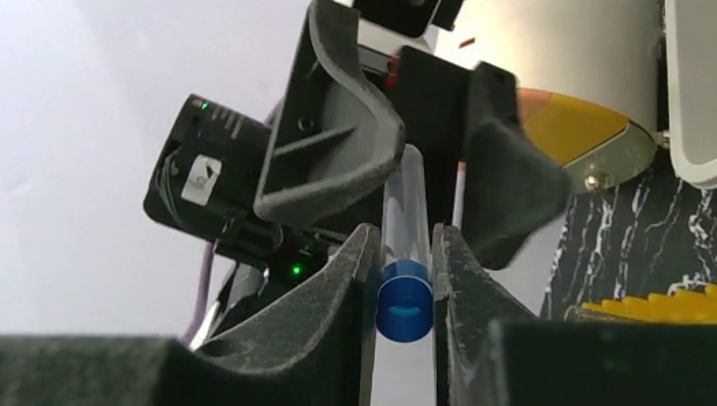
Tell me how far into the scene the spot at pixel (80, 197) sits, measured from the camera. Depth: 76.0 cm.
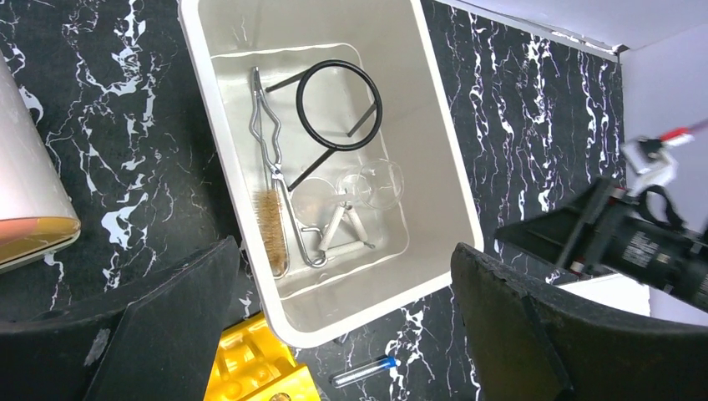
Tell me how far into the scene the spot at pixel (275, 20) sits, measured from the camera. Depth: 33.0 cm.
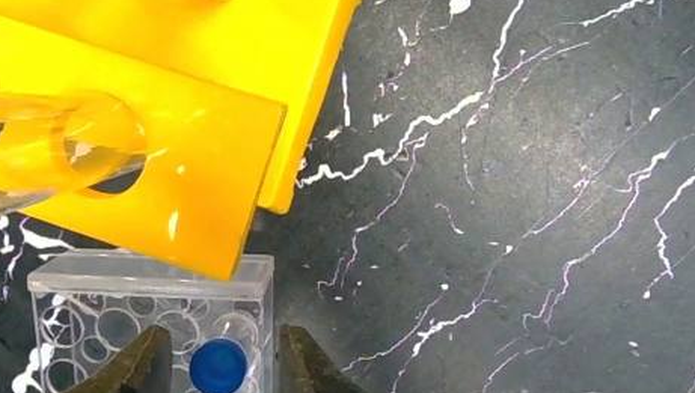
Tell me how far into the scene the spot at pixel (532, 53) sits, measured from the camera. Depth: 21.6 cm.
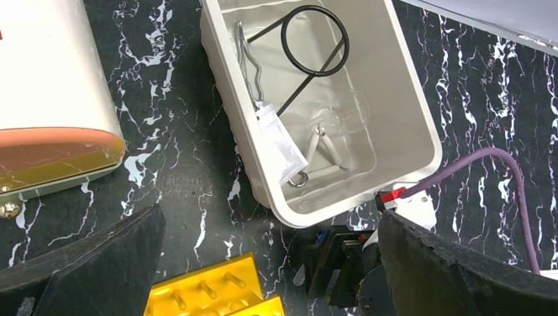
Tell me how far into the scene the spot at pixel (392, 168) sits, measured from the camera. Depth: 46.2 cm.
